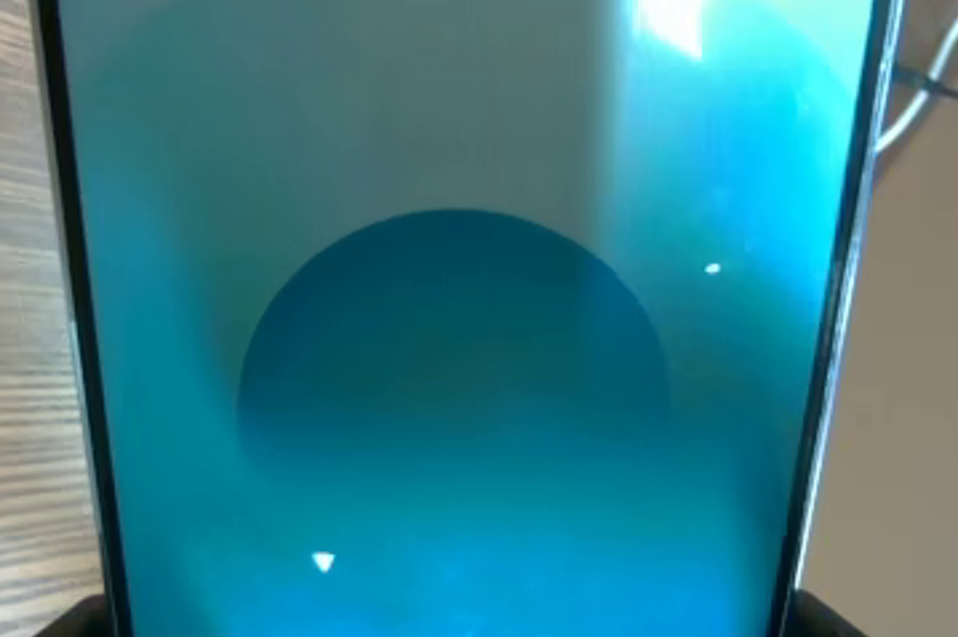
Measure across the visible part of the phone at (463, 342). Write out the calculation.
Real size ≈ 6.9 cm
Edges: (78, 342), (839, 342)
Size in the image = 839 - 78 = 761 px
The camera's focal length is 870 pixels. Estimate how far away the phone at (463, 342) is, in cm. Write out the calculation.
Distance from the camera = focal length · real size / size in the image = 870 · 6.9 / 761 = 7.9 cm
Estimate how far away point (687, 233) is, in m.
0.075
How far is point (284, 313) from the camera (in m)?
0.077
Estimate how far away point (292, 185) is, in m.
0.073
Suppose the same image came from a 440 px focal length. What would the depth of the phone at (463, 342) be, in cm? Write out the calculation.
Distance from the camera = focal length · real size / size in the image = 440 · 6.9 / 761 = 4.0 cm
